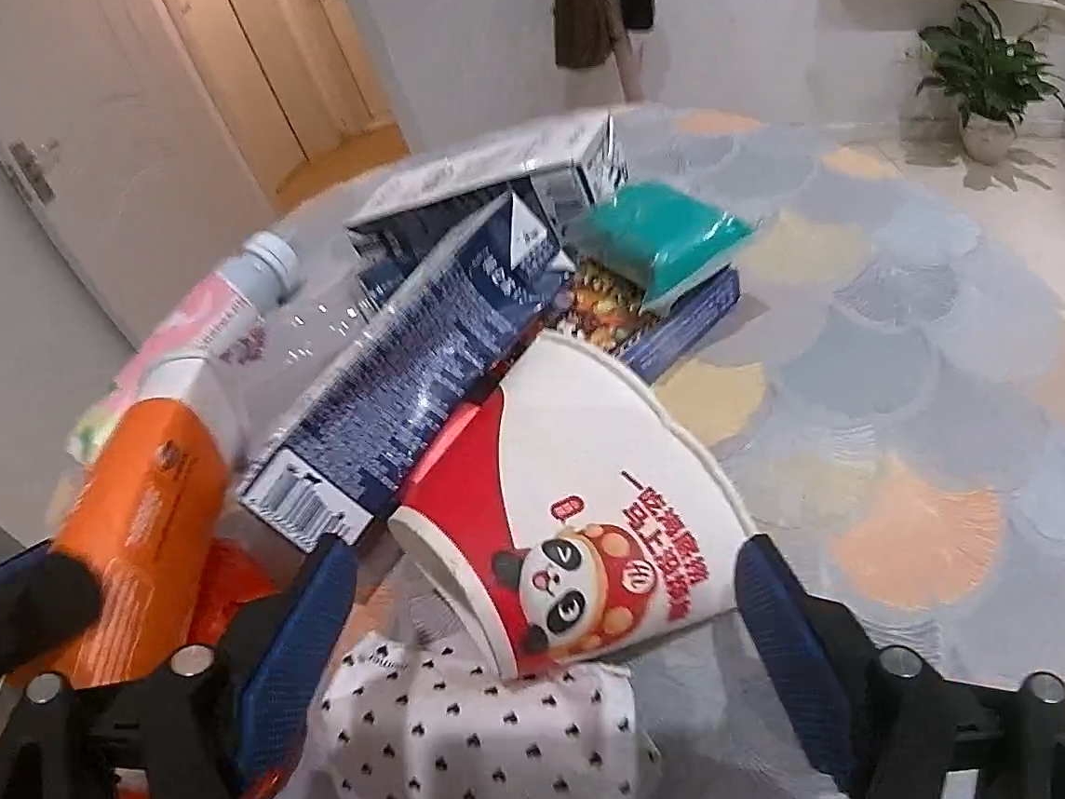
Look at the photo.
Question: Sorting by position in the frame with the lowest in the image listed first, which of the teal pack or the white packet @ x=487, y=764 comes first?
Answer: The white packet.

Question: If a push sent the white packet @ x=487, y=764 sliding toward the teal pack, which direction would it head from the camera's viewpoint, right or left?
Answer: Right.

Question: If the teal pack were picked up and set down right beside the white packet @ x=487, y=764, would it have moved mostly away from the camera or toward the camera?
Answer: Toward the camera.

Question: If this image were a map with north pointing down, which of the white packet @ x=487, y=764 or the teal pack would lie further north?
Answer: The white packet.

